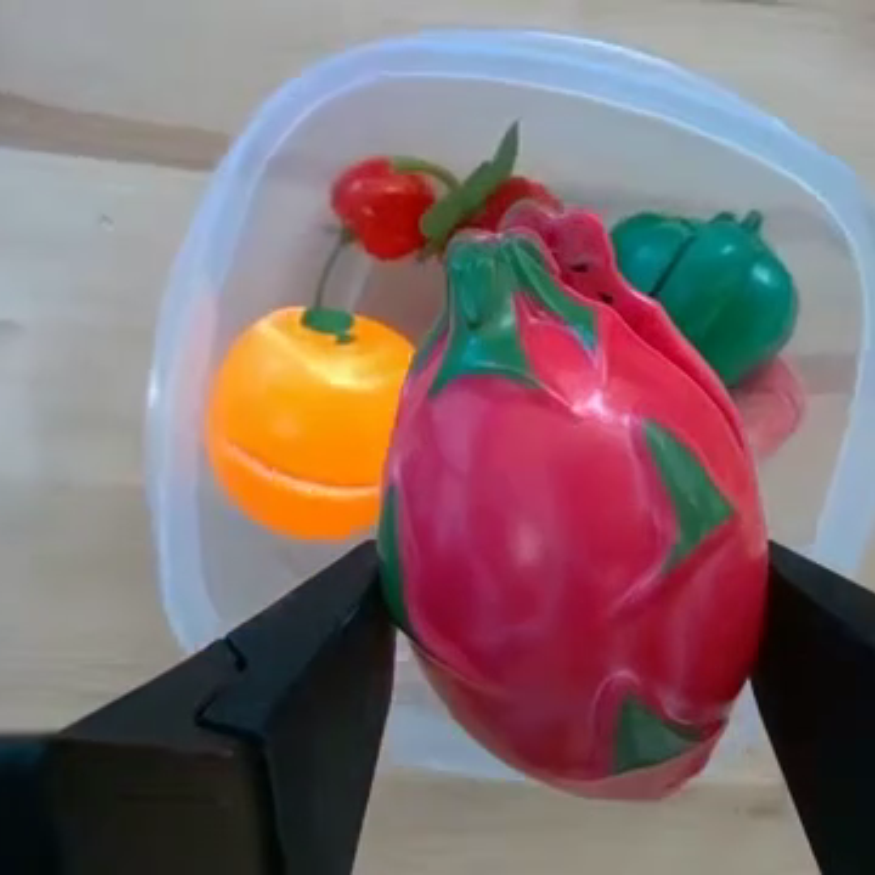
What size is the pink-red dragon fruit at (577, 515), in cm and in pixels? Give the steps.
True span ≈ 6.3 cm
Endpoints: (542, 781), (613, 251)
Span in pixels = √((613 − 542)² + (781 − 251)²) = 535 px
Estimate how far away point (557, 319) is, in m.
0.09
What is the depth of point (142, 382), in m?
0.21
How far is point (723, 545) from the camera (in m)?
0.09
